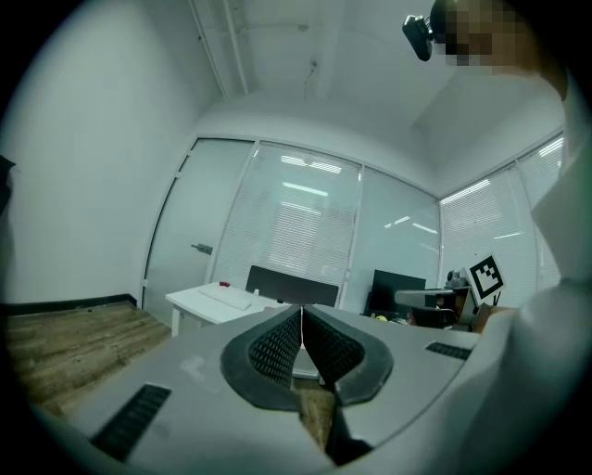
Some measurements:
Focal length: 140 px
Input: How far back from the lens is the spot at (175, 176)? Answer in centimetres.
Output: Maybe 129.2 centimetres.
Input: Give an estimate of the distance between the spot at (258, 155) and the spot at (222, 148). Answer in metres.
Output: I get 0.467 metres.
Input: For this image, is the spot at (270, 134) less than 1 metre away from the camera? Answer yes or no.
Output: No.
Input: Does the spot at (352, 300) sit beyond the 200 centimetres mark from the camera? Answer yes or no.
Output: No.
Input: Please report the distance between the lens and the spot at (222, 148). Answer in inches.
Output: 54.5 inches or so.
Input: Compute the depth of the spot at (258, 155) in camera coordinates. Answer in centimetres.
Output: Its depth is about 138.5 centimetres.
